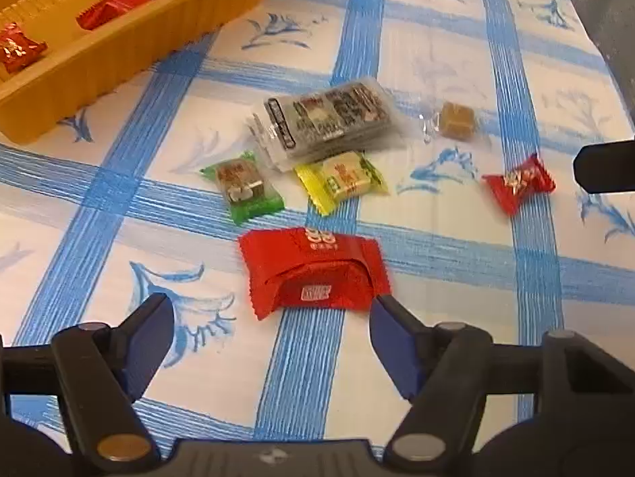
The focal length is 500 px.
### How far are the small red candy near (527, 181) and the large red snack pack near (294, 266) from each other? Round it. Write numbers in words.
six inches

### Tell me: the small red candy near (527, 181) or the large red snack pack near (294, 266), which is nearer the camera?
the large red snack pack

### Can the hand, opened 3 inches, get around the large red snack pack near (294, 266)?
yes

